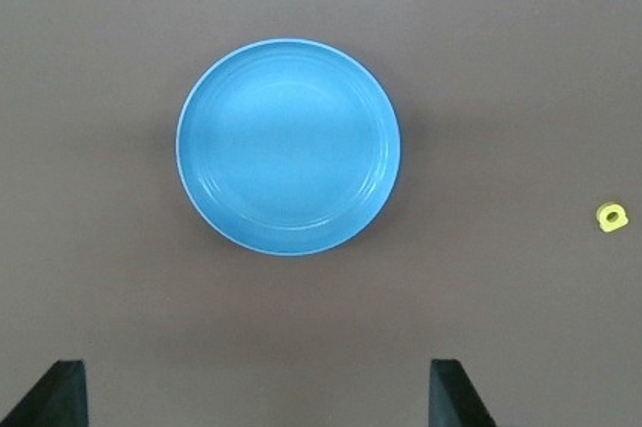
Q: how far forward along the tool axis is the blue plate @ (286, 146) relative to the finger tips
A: About 37.1 cm
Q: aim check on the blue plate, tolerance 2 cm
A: No
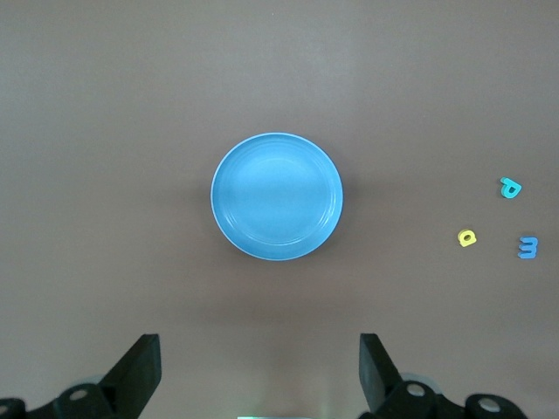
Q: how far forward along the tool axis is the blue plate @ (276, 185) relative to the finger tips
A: About 36.3 cm
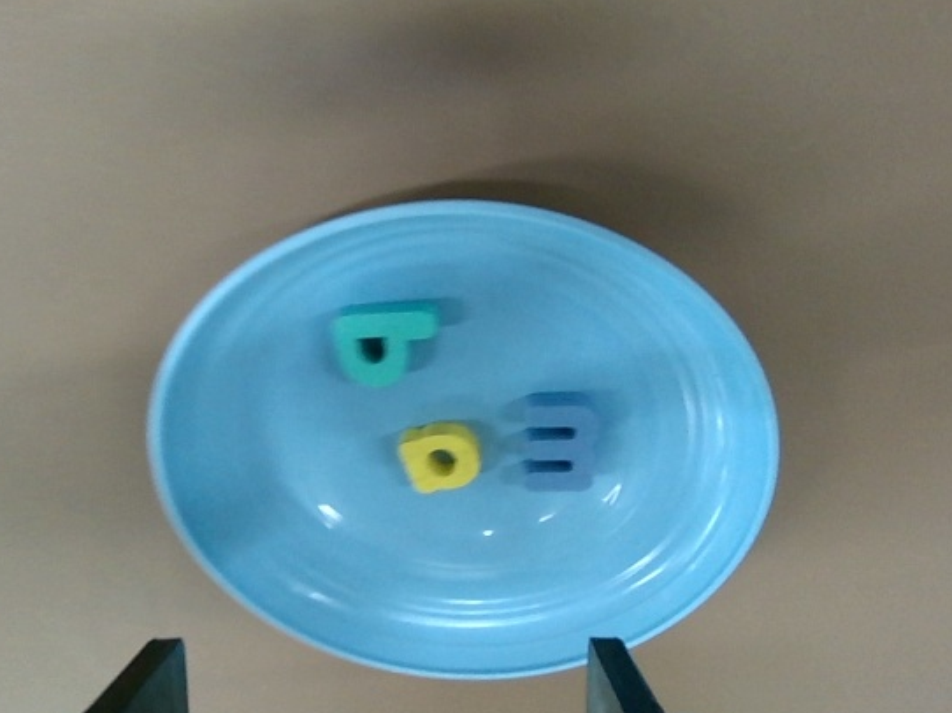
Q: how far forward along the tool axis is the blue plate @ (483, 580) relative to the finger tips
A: About 9.9 cm
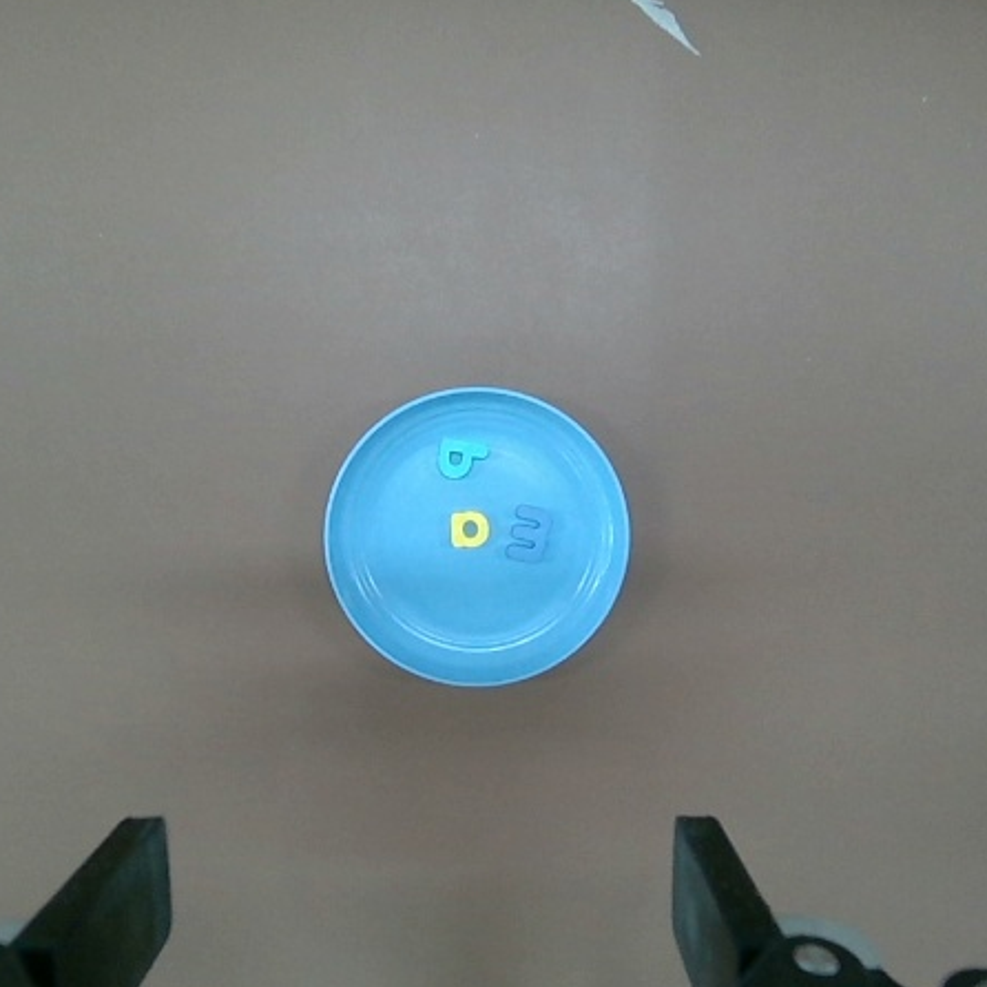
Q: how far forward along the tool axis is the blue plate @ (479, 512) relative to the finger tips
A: About 41.0 cm
